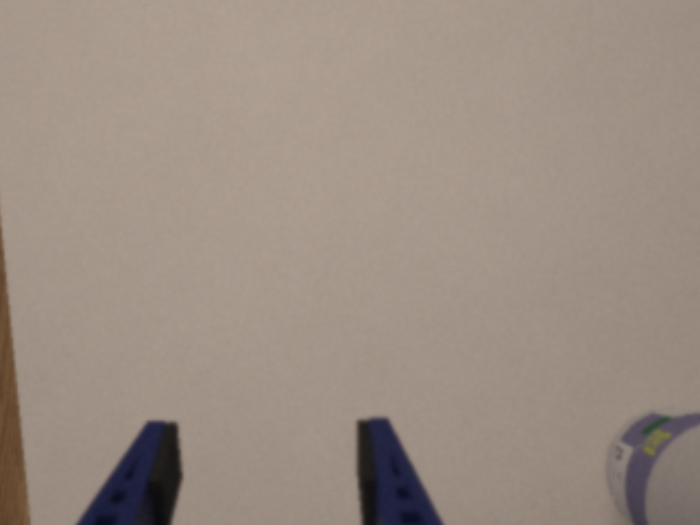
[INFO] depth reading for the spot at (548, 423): 25.4 centimeters
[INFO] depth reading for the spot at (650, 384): 25.0 centimeters
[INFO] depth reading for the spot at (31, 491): 28.9 centimeters
